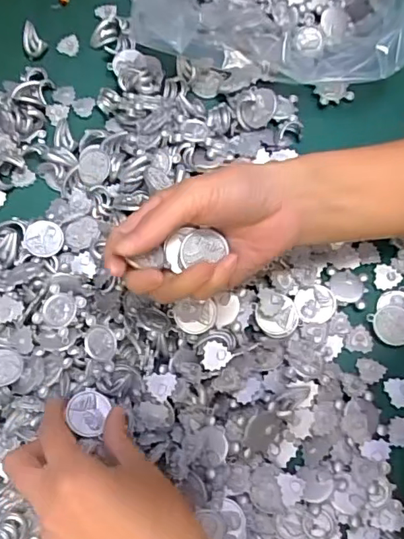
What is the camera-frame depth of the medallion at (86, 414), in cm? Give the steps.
Opposite edges: (89, 387), (89, 440)
Real span parallel to the image plane ~ 3.4 cm
Apparent span = 440 - 387 = 53 px
Focal length ~ 520 px
Distance = focal length * real span / apparent span = 520 * 3.4 / 53 = 33.4 cm
